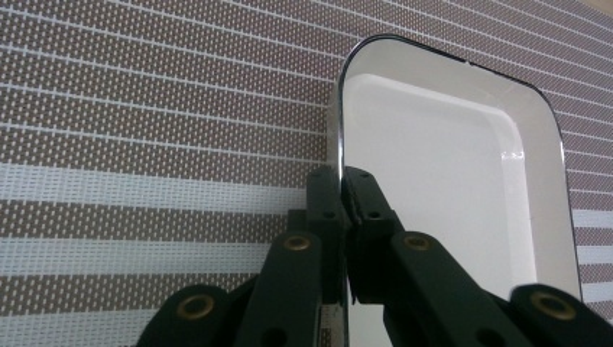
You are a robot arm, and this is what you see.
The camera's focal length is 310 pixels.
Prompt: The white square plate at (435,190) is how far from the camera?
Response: 0.158 m

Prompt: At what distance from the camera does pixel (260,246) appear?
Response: 0.123 m

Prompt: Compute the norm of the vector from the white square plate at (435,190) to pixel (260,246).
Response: 0.093 m

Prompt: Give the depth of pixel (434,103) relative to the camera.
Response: 0.167 m

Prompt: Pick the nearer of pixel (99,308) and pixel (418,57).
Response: Pixel (99,308)

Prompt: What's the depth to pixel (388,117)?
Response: 0.149 m

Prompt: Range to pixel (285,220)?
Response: 0.127 m

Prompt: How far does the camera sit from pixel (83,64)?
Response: 0.108 m

